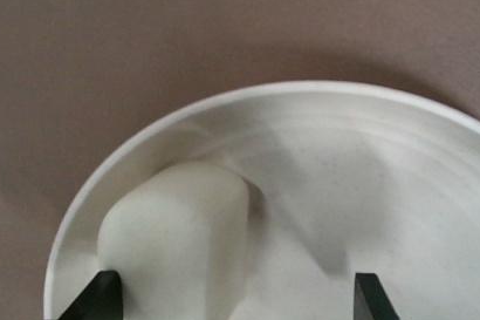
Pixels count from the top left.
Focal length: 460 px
Operator: The plate at (383, 181) sideways from the fingers: how far?
a. right 5.2cm
b. left 5.2cm
Robot: a
